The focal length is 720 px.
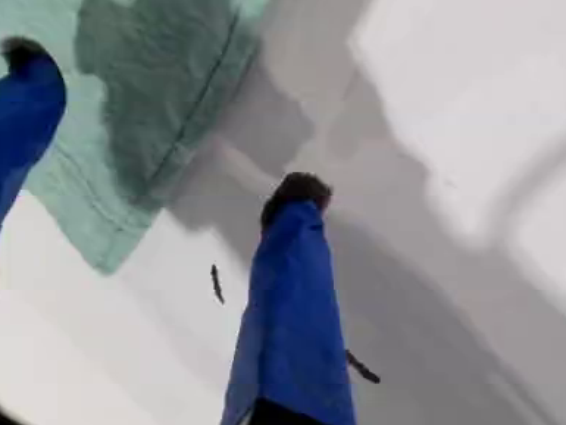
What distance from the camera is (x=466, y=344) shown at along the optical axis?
158 mm

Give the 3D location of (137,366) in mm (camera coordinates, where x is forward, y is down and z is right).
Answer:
(210, 46, -43)

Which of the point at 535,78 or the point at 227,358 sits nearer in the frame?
the point at 535,78

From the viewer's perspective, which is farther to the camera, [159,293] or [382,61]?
[159,293]

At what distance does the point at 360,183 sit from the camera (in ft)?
0.497

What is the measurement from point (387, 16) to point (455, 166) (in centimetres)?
3.1

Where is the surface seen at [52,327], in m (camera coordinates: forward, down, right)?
(0.218, 0.035, -0.071)

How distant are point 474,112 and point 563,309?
4.4cm

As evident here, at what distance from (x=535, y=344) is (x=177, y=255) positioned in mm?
88

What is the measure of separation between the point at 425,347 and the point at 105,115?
0.092 m

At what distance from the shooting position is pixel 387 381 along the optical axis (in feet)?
0.565

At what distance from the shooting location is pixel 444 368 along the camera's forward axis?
0.535ft

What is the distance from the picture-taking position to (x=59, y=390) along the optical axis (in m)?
0.231

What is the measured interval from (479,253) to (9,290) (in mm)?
143

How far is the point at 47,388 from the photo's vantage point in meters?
0.234

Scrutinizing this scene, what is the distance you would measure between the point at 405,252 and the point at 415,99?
0.034 metres

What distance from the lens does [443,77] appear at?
13.4 cm

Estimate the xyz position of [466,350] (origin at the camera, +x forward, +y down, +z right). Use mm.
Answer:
(159, 30, 40)

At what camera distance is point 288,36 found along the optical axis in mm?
143

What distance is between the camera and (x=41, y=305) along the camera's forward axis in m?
0.215

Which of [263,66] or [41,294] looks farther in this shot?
[41,294]
